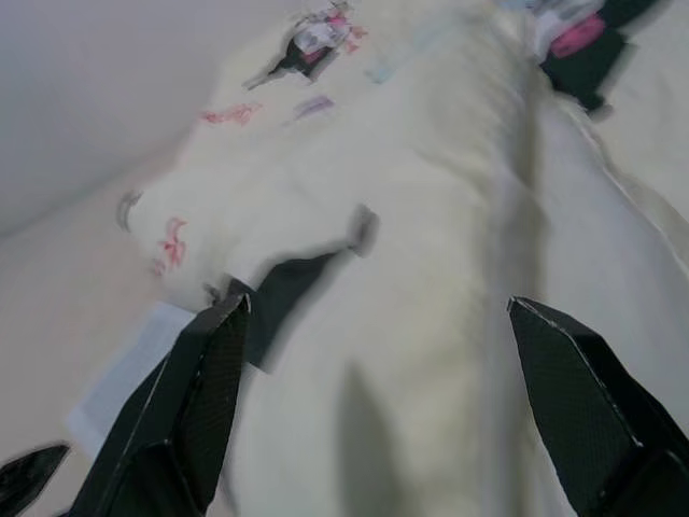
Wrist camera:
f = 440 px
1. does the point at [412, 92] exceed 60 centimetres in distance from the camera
No
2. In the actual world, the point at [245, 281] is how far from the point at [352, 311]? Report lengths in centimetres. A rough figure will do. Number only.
10
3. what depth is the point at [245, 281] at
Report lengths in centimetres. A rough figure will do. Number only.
25
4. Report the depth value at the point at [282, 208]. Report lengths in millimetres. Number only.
261
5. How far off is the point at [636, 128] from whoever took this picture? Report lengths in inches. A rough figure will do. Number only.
10
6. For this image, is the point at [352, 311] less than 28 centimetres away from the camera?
Yes
